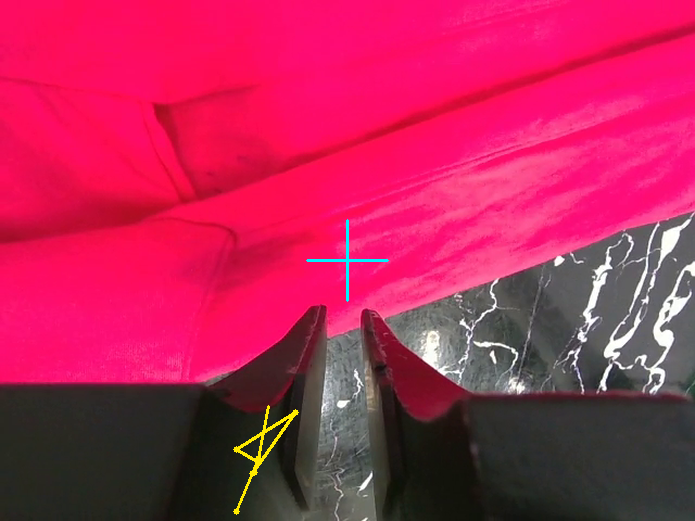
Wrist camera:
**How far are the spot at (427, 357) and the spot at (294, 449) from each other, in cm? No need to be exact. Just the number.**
15

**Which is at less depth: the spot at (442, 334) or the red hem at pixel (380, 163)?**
red hem at pixel (380, 163)

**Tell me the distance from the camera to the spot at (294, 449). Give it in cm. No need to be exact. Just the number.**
8

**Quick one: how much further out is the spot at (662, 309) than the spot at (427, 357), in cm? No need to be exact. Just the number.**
5

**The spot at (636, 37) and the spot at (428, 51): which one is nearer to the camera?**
spot at (428, 51)

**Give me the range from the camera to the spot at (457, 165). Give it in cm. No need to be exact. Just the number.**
17

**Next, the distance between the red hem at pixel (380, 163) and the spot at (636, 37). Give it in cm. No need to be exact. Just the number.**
12

